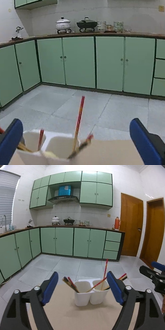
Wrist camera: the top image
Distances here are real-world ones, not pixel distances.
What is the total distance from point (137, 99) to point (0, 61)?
173.1cm

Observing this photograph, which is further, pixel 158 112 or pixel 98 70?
pixel 98 70

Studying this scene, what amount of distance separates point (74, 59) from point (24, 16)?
4.720 ft

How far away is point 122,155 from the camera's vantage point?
15.41 inches

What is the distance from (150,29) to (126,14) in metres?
0.41

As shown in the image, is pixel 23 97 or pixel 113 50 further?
pixel 23 97

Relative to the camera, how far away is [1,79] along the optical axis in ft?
5.00

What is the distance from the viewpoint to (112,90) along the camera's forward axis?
1.87m

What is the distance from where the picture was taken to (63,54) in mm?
1951

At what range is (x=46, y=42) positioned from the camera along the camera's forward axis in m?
1.99

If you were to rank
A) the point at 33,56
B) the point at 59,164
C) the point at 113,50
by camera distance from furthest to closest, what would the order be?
the point at 33,56 → the point at 113,50 → the point at 59,164

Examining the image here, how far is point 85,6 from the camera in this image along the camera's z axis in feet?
6.83

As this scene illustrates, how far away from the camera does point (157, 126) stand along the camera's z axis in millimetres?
1186

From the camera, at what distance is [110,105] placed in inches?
64.05

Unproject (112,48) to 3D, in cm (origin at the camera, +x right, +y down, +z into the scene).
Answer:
(36.0, -40.2, 164.6)

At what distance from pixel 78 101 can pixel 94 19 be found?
4.223 ft

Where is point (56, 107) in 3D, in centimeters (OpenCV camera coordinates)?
(-29.8, 29.1, 164.3)

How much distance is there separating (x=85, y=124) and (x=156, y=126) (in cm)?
69.5

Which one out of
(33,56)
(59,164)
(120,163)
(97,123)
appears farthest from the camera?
(33,56)

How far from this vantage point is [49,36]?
193.4 cm

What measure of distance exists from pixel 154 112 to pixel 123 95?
0.50 meters

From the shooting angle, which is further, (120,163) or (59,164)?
(120,163)

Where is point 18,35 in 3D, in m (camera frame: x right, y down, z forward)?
(-1.103, -0.828, 2.232)
